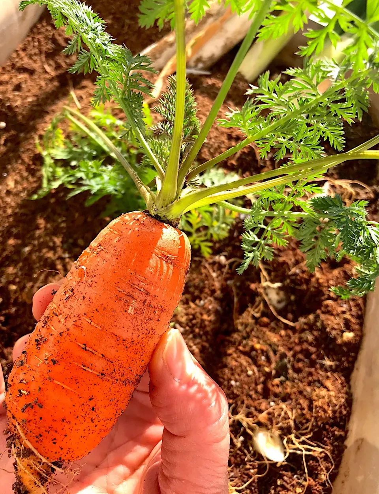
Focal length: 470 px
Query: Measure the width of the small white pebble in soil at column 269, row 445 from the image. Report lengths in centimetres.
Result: 1.1
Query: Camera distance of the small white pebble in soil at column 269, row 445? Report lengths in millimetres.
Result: 209
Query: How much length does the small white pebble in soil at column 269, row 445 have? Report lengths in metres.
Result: 0.018
